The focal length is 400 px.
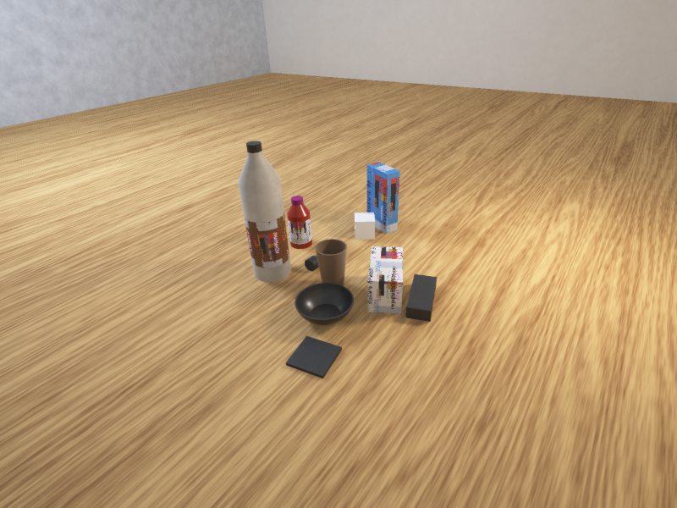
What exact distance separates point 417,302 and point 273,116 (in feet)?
6.044

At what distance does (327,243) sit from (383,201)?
258 millimetres

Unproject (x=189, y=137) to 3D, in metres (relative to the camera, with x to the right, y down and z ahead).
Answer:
(-0.740, -0.580, 2.015)

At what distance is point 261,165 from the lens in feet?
2.667

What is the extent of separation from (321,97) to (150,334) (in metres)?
2.301

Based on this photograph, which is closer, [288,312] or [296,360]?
[296,360]

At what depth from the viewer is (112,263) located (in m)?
1.030

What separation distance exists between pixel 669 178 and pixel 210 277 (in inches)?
59.21

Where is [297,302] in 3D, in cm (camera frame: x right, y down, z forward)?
(-8.3, 9.8, 81.3)

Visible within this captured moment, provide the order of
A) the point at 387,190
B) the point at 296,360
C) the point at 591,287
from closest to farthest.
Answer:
the point at 296,360 → the point at 591,287 → the point at 387,190

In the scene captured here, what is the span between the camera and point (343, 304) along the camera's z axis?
2.747 ft

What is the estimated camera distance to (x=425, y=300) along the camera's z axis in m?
0.811

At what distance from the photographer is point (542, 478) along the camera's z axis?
0.533 m

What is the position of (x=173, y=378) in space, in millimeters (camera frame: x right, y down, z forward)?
(-286, 215, 703)

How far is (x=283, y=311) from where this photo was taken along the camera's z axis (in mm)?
845

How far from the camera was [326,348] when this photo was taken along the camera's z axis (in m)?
0.740

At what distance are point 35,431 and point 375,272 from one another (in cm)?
62.1

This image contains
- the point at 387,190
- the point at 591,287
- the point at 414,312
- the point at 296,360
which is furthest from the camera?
the point at 387,190

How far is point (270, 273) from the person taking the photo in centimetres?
92.3

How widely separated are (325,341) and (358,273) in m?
0.235

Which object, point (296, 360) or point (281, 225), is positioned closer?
point (296, 360)

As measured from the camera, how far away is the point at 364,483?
0.536 meters

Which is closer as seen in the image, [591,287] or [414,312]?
[414,312]
